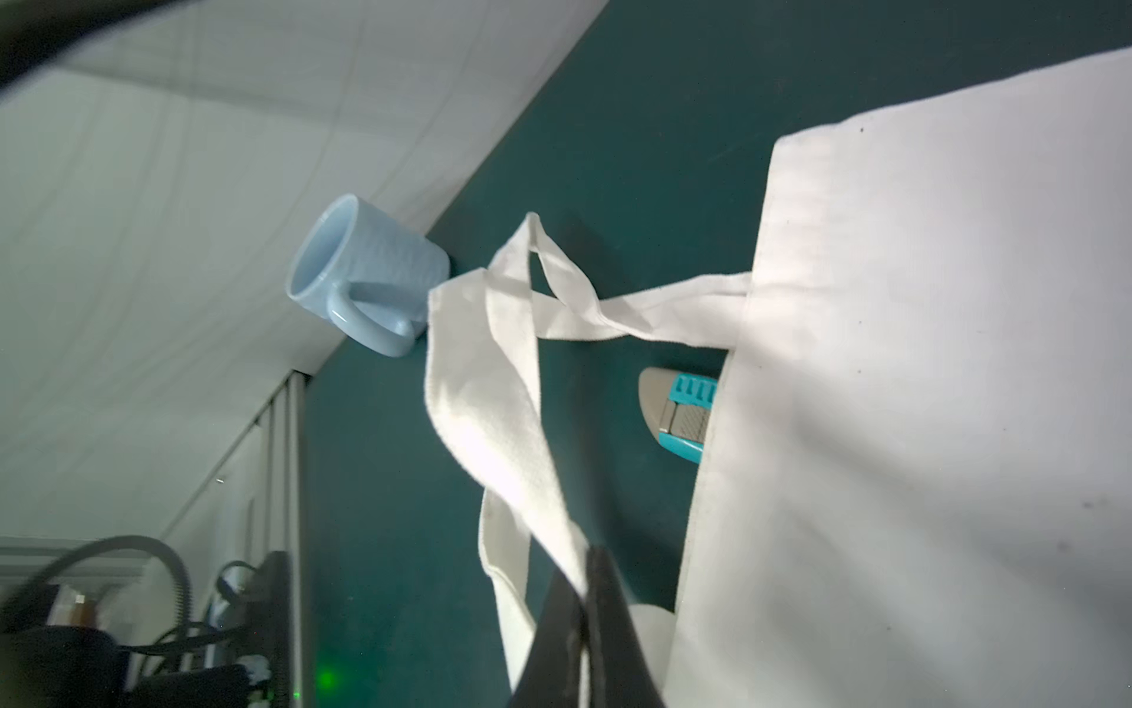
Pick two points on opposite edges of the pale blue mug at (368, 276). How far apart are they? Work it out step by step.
True span ≈ 9.2 cm
Endpoints: (338, 326), (401, 225)
Span in the image = √((401 - 338)² + (326 - 225)²) = 119 px
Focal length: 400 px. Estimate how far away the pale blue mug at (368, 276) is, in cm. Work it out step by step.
Depth = focal length · true span / span in the image = 400 · 9.2 / 119 = 30.9 cm
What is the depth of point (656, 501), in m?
0.176
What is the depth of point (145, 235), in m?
0.347
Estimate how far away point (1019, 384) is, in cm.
11.7
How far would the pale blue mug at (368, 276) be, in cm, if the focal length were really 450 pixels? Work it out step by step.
Depth = focal length · true span / span in the image = 450 · 9.2 / 119 = 34.8 cm
